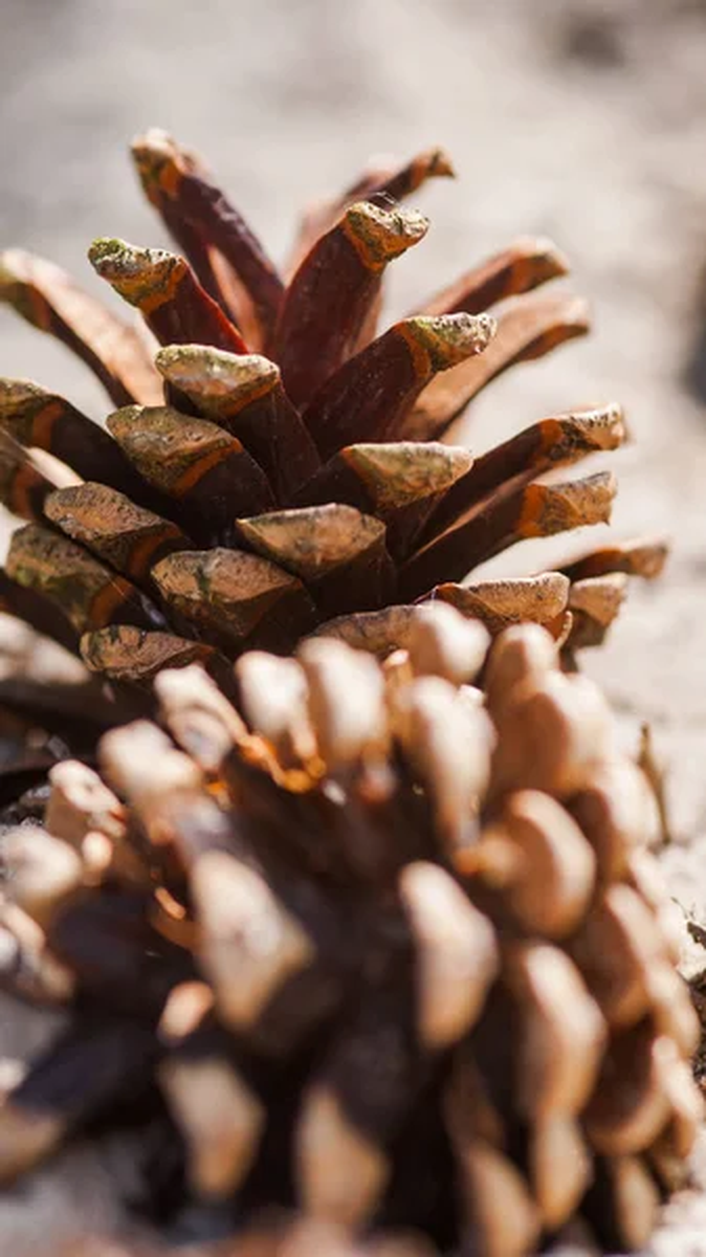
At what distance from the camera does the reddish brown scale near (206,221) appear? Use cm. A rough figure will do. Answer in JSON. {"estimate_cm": 14}
